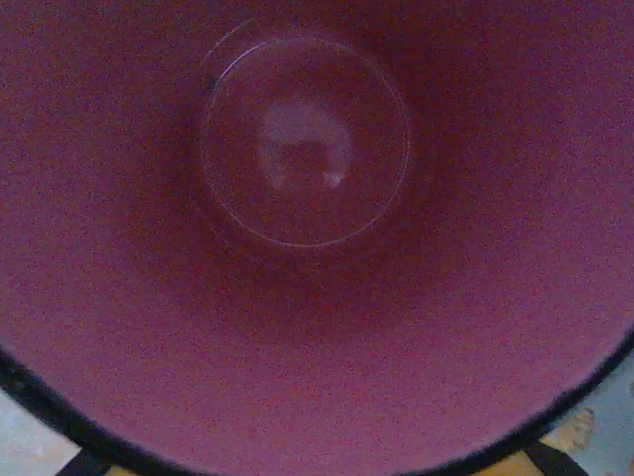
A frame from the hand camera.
camera range to the spot at x=80, y=64:
6.7 centimeters
camera range to the spot at x=469, y=166:
10.0 centimeters
camera range to the spot at x=565, y=116:
6.5 centimeters
camera range to the spot at x=589, y=437:
16.7 centimeters
camera range to the spot at x=499, y=456:
4.6 centimeters
camera range to the spot at x=181, y=342:
6.4 centimeters
the spot at x=463, y=144 depth estimate:
10.7 centimeters
